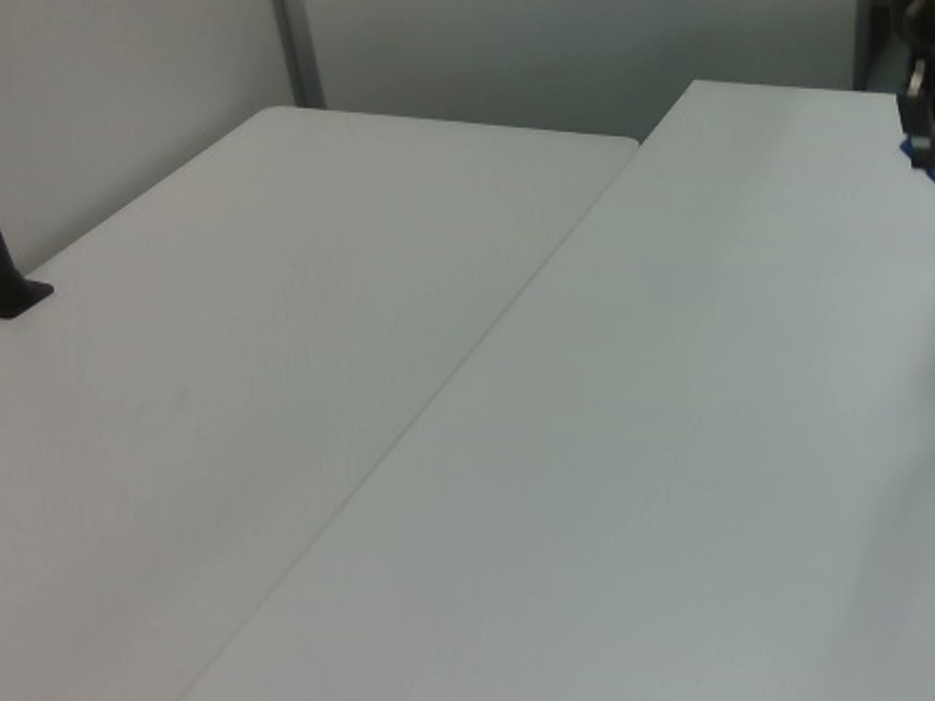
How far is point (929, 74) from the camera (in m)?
1.16
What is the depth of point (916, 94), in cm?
115.2
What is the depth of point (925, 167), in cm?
124.0
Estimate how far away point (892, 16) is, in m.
1.16
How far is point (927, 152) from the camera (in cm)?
122.2
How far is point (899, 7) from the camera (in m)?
1.15
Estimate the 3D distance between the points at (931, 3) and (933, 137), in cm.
13.3
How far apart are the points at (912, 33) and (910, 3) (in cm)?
2.6
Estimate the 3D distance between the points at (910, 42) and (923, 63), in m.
0.02
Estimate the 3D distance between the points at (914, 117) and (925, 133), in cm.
2.2
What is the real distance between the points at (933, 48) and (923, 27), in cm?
2.4
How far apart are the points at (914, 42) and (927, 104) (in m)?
0.06
